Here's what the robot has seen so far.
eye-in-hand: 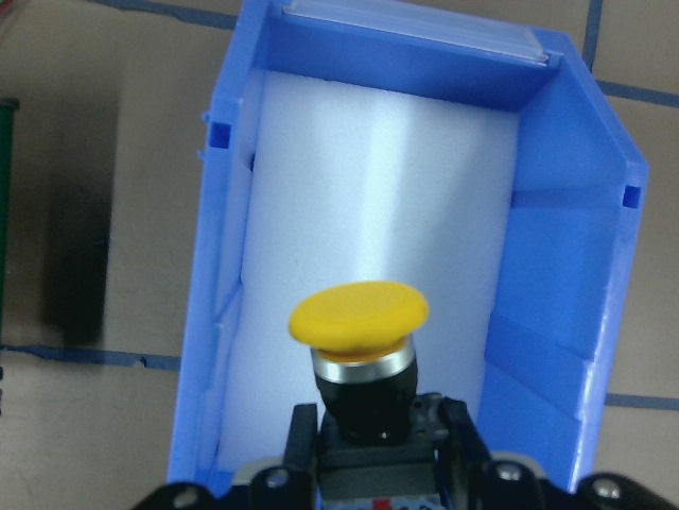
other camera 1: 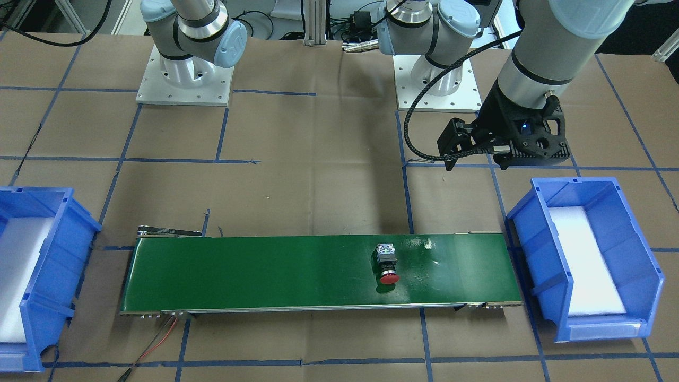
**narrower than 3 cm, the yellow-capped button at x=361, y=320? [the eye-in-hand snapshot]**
No

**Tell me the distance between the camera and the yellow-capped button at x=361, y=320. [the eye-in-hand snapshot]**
14.2 cm

